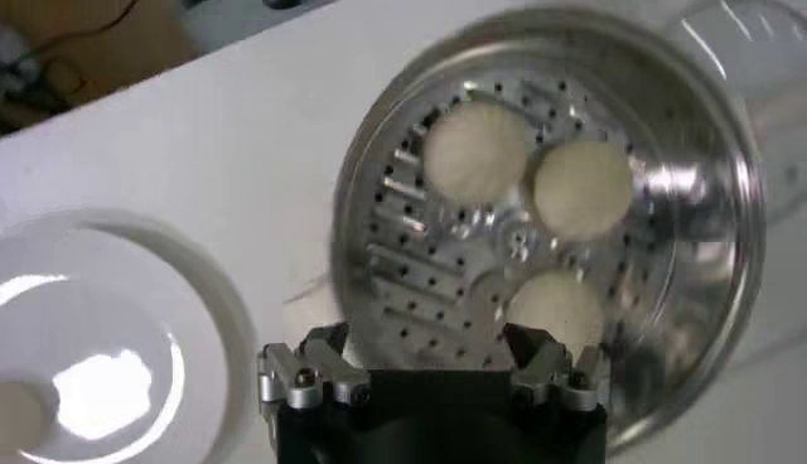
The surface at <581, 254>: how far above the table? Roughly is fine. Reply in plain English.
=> Its height is 15 centimetres.
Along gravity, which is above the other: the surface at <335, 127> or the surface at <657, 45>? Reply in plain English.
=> It's the surface at <657, 45>.
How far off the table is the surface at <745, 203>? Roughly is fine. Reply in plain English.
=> Its height is 22 centimetres.
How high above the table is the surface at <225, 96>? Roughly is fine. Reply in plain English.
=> Its height is 0 centimetres.
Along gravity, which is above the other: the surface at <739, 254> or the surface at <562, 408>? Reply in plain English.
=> It's the surface at <562, 408>.
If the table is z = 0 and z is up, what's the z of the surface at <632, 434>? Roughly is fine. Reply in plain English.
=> It's 22 centimetres up.
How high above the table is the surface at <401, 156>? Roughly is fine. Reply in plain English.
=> Its height is 15 centimetres.
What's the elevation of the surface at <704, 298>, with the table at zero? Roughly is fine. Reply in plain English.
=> It's 20 centimetres up.
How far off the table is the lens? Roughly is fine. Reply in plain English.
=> The camera is at 48 centimetres.
